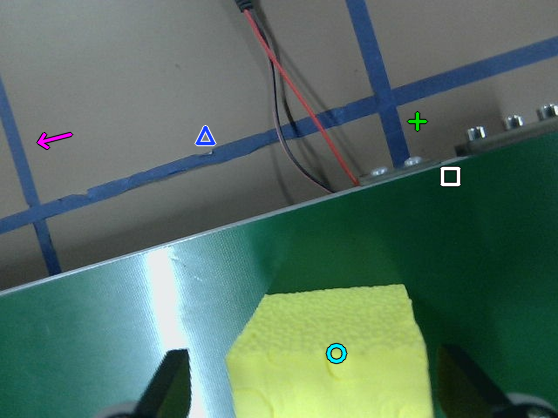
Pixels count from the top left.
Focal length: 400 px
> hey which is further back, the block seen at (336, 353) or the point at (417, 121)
The point at (417, 121)
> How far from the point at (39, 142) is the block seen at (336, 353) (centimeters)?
23.5 cm
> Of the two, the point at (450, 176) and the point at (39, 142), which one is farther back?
The point at (39, 142)
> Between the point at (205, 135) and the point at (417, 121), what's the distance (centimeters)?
12.1 cm
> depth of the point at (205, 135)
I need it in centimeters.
23.8 cm
